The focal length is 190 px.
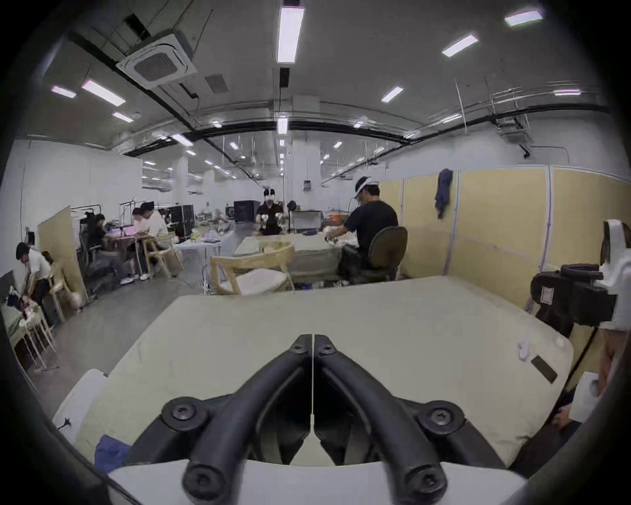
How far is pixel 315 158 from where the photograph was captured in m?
6.20

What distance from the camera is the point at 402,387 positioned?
1.387 ft

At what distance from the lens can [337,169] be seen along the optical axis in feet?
25.99

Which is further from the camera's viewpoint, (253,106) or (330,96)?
(330,96)

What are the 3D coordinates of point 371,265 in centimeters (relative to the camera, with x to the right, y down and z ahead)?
(50.3, 11.3, 165.2)

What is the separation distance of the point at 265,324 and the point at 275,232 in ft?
8.06

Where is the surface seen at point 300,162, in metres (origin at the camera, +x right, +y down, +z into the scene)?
(-0.532, -3.239, 6.132)

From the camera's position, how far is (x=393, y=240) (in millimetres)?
1512

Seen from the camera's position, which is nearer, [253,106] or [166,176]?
[253,106]

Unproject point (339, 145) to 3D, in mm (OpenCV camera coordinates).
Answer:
(1097, -4899, 7579)

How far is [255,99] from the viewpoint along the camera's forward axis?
16.601ft

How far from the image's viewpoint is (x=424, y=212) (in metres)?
2.00

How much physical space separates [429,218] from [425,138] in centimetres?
563.1

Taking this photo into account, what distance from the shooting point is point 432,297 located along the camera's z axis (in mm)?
937

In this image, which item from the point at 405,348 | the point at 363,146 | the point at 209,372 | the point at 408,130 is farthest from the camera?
the point at 363,146

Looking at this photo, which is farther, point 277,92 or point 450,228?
point 277,92

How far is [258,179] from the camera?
7738mm

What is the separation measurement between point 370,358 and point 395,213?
4.744 feet

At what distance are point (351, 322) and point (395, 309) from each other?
251mm

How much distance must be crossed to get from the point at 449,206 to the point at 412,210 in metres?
0.65

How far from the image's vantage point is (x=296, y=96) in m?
5.34

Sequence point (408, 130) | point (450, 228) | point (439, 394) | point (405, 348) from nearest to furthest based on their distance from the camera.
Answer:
point (439, 394)
point (405, 348)
point (450, 228)
point (408, 130)

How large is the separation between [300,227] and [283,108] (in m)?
4.75
